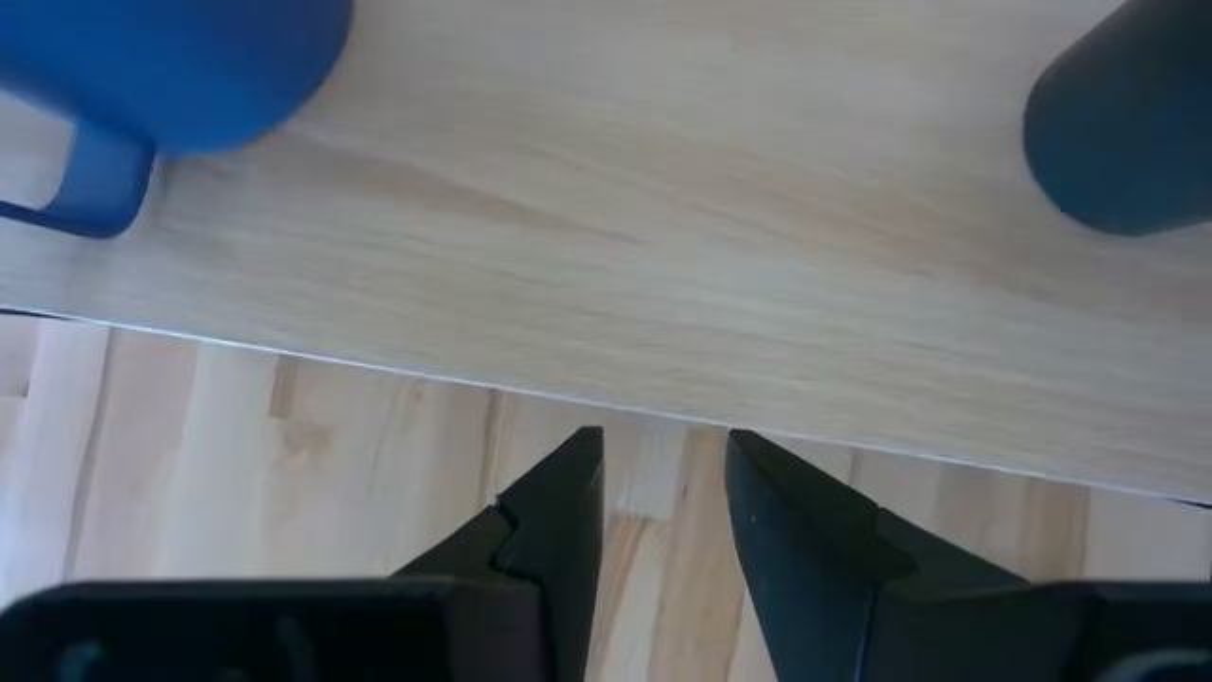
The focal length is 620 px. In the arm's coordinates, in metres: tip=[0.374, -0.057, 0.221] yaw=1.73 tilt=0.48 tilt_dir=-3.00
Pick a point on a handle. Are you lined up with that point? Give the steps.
Handle: pixel (95, 205)
Where the gripper would land: (627, 438)
Gap right in the image ≈ -0.152 m
Gap up in the image ≈ 0.066 m
Image right, in the arm's axes = (cos(yaw), sin(yaw)) = (cos(1.73), sin(1.73)) = (-0.159, 0.987)
Image up, in the arm's axes = (-sin(yaw), cos(yaw)) = (-0.987, -0.159)
Move = gap right × image right + gap up × image up = -0.152 × (-0.159, 0.987) + 0.066 × (-0.987, -0.159) = (-0.041, -0.161) m
Target = tip + move = (0.374, -0.057) + (-0.041, -0.161) = (0.333, -0.218) m
Length of the move = √((-0.041)² + (-0.161)²) = 0.166 m
Lined up (within 0.02 m)? 0.166 ≥ 0.02, so no
